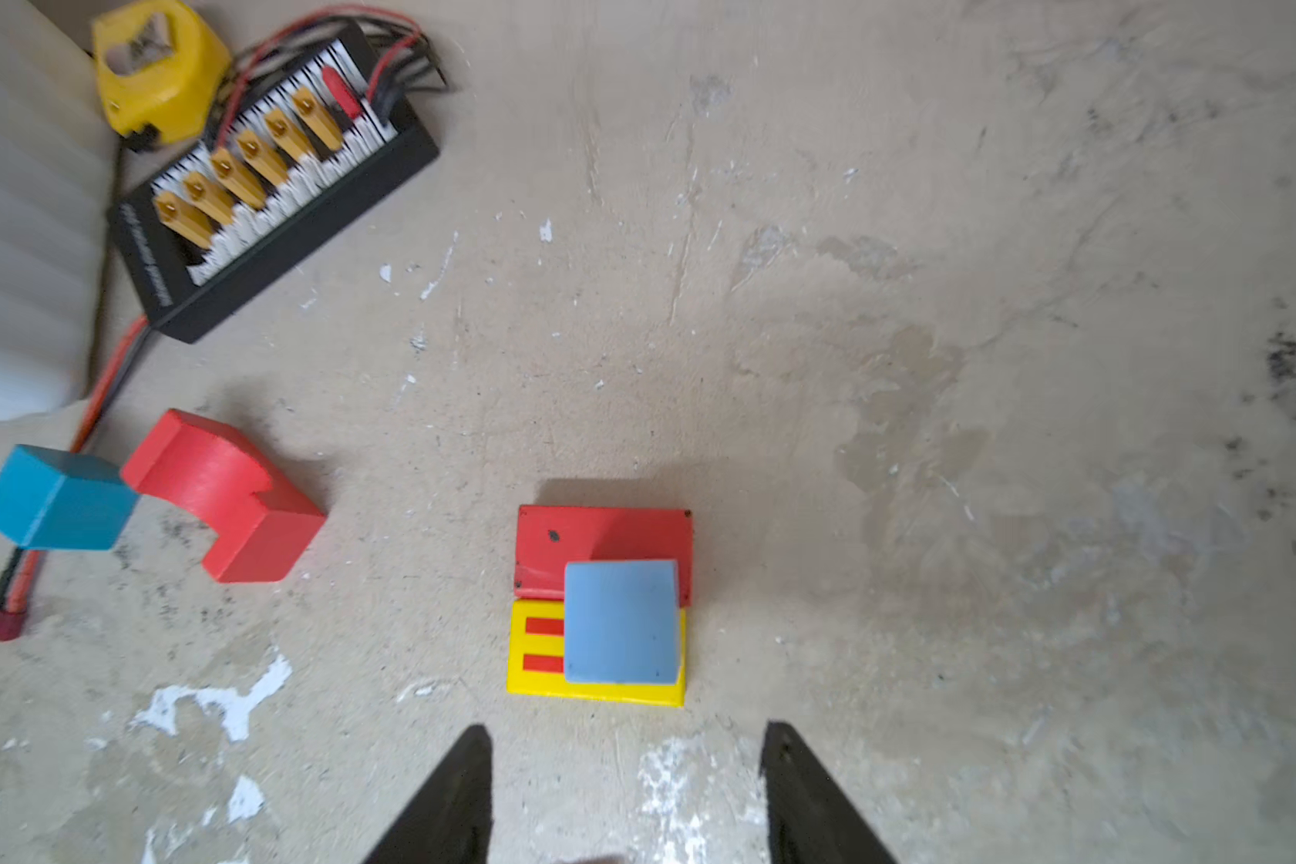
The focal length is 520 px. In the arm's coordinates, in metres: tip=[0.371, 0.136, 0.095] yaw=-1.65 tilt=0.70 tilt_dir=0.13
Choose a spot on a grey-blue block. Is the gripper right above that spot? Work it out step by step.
Grey-blue block: at (622, 618)
Spot straight below the gripper: (656, 682)
Offset right in the picture ≈ -0.007 m
Offset up in the picture ≈ 0.020 m
Picture right, in the arm's axes = (cos(yaw), sin(yaw)) = (cos(-1.65), sin(-1.65)) = (-0.079, -0.997)
Picture up, in the arm's axes = (-sin(yaw), cos(yaw)) = (0.997, -0.079)
Move = offset right × picture right + offset up × picture up = -0.007 × (-0.079, -0.997) + 0.020 × (0.997, -0.079) = (0.020, 0.005) m
New position = tip + move = (0.371, 0.136) + (0.020, 0.005) = (0.391, 0.141) m
Distance to move = √(0.020² + 0.005²) = 0.021 m
Lined up (within 0.02 m)? 0.021 ≥ 0.02, so no
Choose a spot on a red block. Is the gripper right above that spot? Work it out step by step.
Red block: at (196, 464)
Spot straight below the gripper: (656, 682)
Offset right in the picture ≈ -0.176 m
Offset up in the picture ≈ 0.070 m
Picture right, in the arm's axes = (cos(yaw), sin(yaw)) = (cos(-1.65), sin(-1.65)) = (-0.079, -0.997)
Picture up, in the arm's axes = (-sin(yaw), cos(yaw)) = (0.997, -0.079)
Move = offset right × picture right + offset up × picture up = -0.176 × (-0.079, -0.997) + 0.070 × (0.997, -0.079) = (0.084, 0.170) m
New position = tip + move = (0.371, 0.136) + (0.084, 0.170) = (0.455, 0.306) m
Distance to move = √(0.084² + 0.170²) = 0.190 m
Lined up (within 0.02 m)? 0.190 ≥ 0.02, so no
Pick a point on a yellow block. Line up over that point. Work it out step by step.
Yellow block: at (525, 682)
Spot straight below the gripper: (656, 682)
Offset right in the picture ≈ -0.044 m
Offset up in the picture ≈ -0.001 m
Picture right, in the arm's axes = (cos(yaw), sin(yaw)) = (cos(-1.65), sin(-1.65)) = (-0.079, -0.997)
Picture up, in the arm's axes = (-sin(yaw), cos(yaw)) = (0.997, -0.079)
Move = offset right × picture right + offset up × picture up = -0.044 × (-0.079, -0.997) + (-0.001) × (0.997, -0.079) = (0.002, 0.044) m
New position = tip + move = (0.371, 0.136) + (0.002, 0.044) = (0.373, 0.180) m
Distance to move = √(0.002² + 0.044²) = 0.044 m
Already lined up (within 0.02 m)? 0.044 ≥ 0.02, so no
